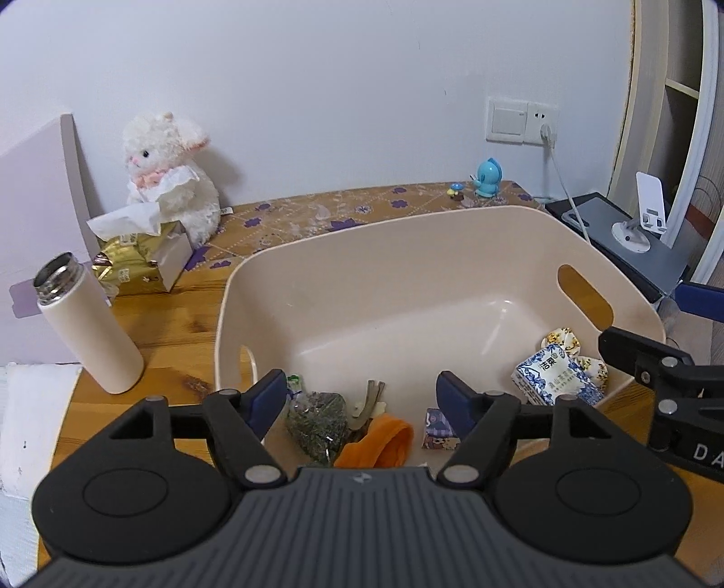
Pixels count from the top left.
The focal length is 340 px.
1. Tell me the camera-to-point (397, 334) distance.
About 13.3 in.
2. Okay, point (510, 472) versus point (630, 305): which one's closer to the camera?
Point (510, 472).
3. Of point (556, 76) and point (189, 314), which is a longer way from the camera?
Point (556, 76).
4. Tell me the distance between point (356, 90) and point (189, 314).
About 17.1 in.
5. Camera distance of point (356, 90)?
About 19.3 in.
